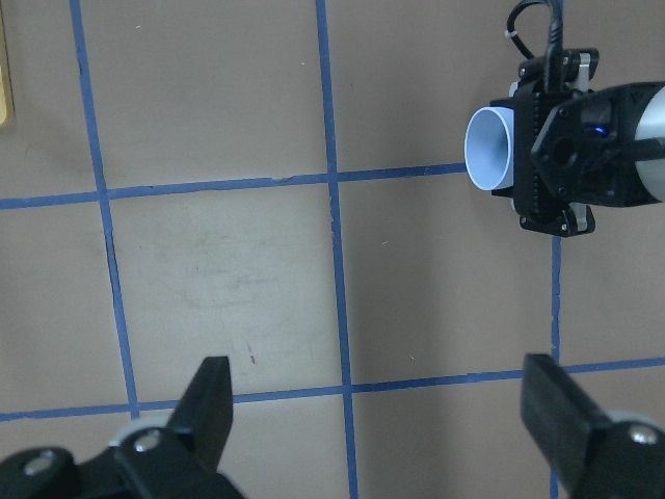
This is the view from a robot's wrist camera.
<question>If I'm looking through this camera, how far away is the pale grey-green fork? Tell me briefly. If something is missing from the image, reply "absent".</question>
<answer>absent</answer>
